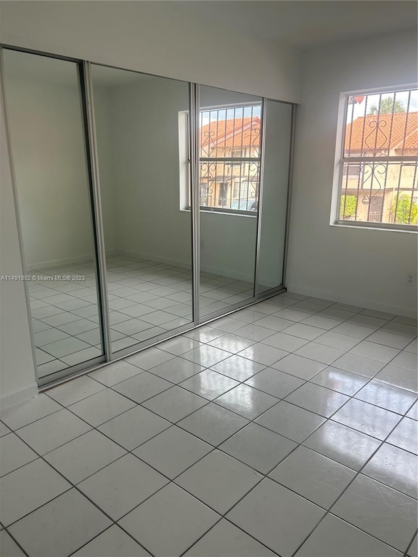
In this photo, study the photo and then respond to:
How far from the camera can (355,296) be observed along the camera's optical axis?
14.3 feet

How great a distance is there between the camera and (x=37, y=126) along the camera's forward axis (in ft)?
8.34

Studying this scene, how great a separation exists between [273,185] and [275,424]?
2.72 meters

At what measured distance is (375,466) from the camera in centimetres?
204

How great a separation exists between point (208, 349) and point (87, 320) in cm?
99

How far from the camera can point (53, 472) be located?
1.98 metres

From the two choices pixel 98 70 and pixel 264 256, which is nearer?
pixel 98 70

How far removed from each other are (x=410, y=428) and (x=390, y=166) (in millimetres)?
2625

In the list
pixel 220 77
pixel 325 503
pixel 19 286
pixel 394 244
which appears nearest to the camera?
pixel 325 503

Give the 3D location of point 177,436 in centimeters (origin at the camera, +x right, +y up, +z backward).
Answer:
(-17, -87, -224)

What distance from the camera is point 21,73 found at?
232 centimetres

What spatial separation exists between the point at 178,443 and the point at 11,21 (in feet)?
7.76

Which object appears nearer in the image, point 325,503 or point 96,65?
point 325,503

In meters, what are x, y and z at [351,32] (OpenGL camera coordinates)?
(1.27, 2.18, -3.63)

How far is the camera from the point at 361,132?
4.12m

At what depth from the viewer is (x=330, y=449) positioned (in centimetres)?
216

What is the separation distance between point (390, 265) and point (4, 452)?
3.62 m

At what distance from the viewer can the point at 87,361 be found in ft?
9.75

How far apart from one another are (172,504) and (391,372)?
192 cm

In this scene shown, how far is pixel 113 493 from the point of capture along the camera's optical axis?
185 cm

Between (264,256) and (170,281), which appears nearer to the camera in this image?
(170,281)

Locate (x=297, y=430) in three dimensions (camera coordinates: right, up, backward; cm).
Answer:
(50, -86, -231)

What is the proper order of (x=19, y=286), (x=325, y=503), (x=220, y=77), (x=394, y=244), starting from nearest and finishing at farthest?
(x=325, y=503) → (x=19, y=286) → (x=220, y=77) → (x=394, y=244)
